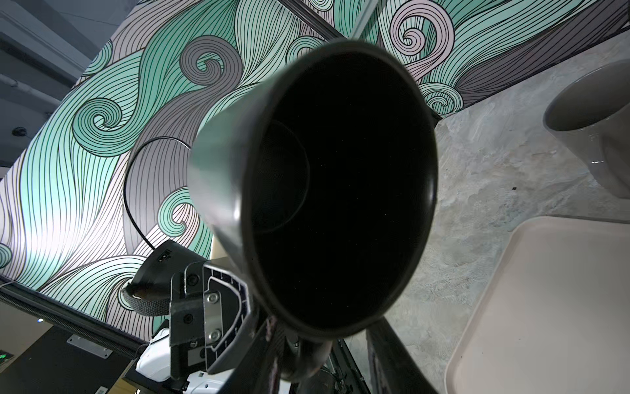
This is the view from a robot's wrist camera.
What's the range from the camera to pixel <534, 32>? 17.8 in
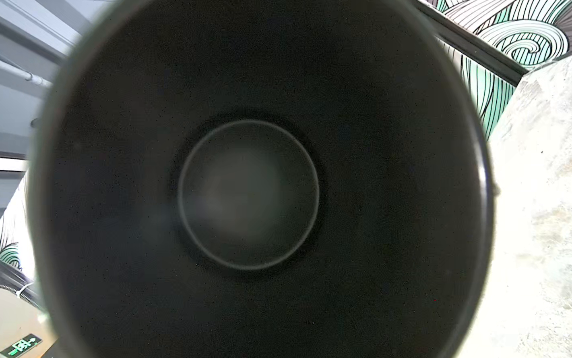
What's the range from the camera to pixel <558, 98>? 19.8 in
